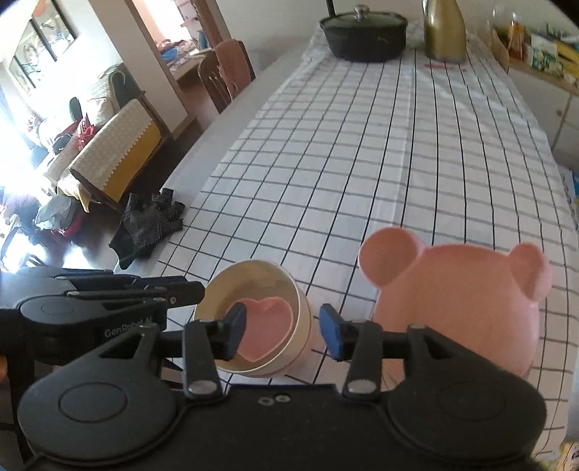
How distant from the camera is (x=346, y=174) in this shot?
0.416 metres

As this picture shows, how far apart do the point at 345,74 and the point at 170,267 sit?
2.109ft

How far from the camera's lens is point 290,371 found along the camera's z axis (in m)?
0.284

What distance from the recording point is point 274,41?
1.092 metres

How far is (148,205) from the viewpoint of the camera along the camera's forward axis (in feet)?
1.580

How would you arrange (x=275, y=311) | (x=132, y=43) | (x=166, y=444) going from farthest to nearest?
1. (x=132, y=43)
2. (x=275, y=311)
3. (x=166, y=444)

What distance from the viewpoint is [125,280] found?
0.558 feet

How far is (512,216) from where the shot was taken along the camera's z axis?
0.296 m

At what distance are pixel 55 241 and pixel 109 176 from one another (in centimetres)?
116.5

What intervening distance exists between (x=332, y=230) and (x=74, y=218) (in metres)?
2.361

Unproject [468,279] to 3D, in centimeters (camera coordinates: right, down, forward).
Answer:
(20.0, 3.6, 24.2)

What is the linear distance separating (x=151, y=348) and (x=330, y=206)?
350mm

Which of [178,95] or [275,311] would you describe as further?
[178,95]

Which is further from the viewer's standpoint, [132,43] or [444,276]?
[132,43]

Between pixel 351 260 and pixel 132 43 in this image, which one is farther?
pixel 132 43

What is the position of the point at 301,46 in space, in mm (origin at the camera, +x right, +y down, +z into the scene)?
(64, -756, 816)

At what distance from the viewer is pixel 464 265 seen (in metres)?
0.244

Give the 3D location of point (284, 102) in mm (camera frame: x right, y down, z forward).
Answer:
(0, -347, 587)

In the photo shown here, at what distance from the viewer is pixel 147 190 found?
71.33 inches

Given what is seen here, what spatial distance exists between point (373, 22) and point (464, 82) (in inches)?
11.65

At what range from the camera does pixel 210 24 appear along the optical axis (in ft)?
6.604

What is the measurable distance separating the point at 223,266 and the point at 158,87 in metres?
2.196

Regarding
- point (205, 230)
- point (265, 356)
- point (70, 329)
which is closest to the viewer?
point (70, 329)
